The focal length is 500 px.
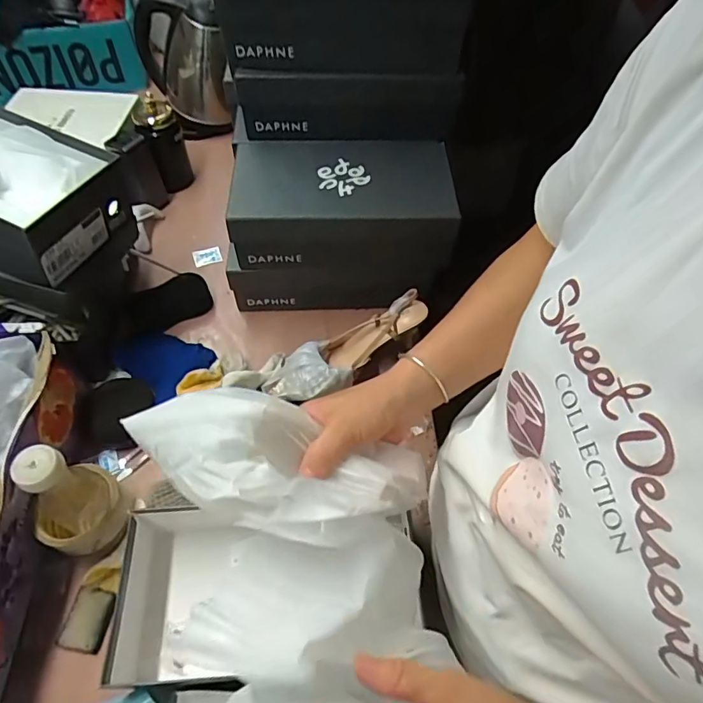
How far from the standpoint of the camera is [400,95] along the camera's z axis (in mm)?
697

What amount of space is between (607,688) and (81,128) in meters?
1.050

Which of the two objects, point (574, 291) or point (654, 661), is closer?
point (654, 661)

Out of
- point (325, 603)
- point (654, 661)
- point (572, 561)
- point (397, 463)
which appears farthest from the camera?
point (397, 463)

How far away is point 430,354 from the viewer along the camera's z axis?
1.407 ft

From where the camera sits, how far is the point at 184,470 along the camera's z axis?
0.384 meters

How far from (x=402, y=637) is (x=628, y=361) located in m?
0.278

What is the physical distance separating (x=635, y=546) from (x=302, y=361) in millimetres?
472

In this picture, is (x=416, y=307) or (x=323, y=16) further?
(x=416, y=307)

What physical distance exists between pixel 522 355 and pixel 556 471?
0.242ft

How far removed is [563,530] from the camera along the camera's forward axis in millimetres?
267

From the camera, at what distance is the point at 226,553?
0.580 m

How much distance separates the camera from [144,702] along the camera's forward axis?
1.491 ft

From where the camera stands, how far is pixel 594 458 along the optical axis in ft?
0.828

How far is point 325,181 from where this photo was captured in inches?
26.23

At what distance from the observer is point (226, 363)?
0.698 meters

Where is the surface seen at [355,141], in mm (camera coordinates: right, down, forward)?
(6, -300, 717)

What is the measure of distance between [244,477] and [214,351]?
39.4 centimetres

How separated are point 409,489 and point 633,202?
255 millimetres

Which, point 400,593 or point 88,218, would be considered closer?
point 400,593

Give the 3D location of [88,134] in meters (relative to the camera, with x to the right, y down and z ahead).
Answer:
(-0.466, -0.385, 0.893)

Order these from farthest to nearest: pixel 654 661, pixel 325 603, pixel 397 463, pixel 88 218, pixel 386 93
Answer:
pixel 386 93
pixel 88 218
pixel 397 463
pixel 325 603
pixel 654 661

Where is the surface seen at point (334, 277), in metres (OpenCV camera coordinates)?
(-0.024, -0.106, 0.719)
